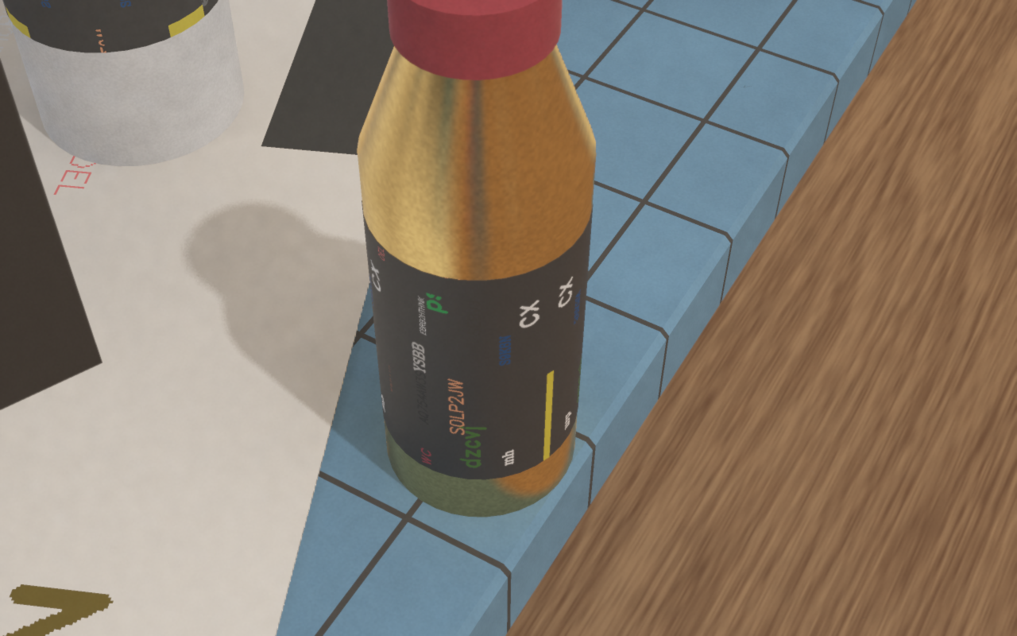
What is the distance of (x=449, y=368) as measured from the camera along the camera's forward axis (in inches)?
10.71

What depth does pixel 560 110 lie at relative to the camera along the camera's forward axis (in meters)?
0.24

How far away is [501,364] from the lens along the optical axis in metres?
0.27

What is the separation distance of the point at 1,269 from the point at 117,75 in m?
0.22

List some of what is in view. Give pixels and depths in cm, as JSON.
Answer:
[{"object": "bottle", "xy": [477, 250], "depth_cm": 24.6}]

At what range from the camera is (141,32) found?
35.7 centimetres

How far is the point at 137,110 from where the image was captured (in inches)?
14.72

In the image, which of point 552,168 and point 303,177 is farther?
point 303,177

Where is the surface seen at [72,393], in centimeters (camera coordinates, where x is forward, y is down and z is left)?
(33.3, 1.9, 10.7)

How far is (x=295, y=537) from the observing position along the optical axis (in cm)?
30.6

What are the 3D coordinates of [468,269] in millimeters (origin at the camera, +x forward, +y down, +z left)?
(250, -9, 7)

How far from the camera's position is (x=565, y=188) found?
0.807ft

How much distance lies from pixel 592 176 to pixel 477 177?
27 millimetres

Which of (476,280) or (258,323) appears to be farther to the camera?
(258,323)

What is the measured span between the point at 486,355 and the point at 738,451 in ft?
3.31

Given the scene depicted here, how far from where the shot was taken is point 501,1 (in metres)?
0.22

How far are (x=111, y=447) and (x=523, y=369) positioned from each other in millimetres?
110

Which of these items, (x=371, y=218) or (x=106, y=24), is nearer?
(x=371, y=218)
